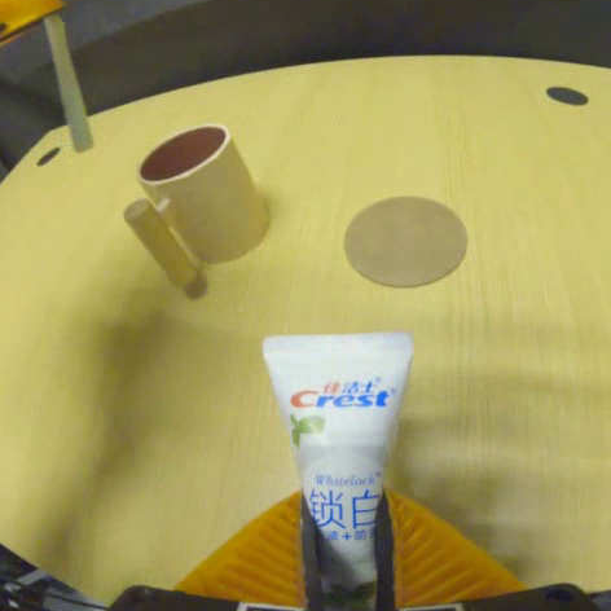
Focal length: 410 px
<question>Between the beige cup and the white toothpaste tube, which is further from where the shot was taken?</question>
<answer>the beige cup</answer>
<question>I'm curious how wide the round coaster is.</question>
<answer>3.5 inches</answer>
<question>what is distance of the round coaster to the camera</question>
<answer>11.5 inches</answer>
